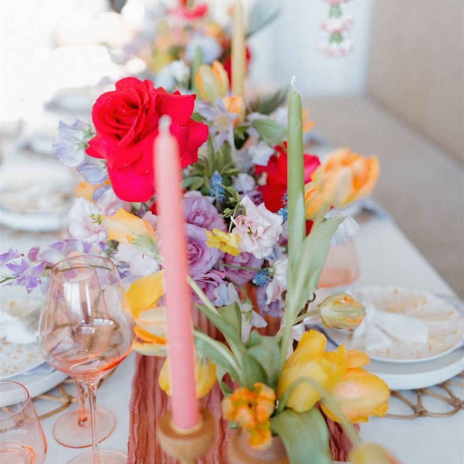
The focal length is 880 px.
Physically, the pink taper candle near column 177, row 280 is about 25.0 centimeters in length.
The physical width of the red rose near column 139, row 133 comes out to 11.8 centimeters.
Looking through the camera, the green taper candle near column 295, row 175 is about 86.1 centimeters away.
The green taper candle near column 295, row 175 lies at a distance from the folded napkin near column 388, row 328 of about 42.5 centimeters.
